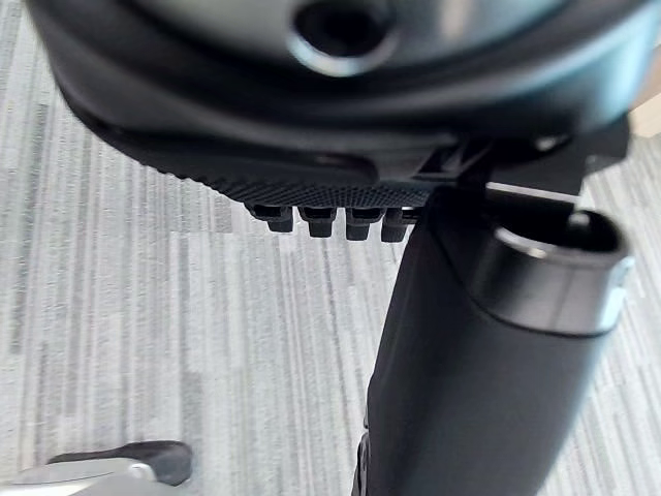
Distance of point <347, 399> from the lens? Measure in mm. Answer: Somewhere near 627 millimeters.
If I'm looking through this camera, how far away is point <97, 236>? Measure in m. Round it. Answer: Estimated at 0.56 meters.
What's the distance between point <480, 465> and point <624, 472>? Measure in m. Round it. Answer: About 1.14 meters.
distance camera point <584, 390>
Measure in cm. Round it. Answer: Approximately 4 centimeters.
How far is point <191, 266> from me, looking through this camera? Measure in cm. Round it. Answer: Around 60 centimeters.
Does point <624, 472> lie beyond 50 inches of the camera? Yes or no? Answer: no
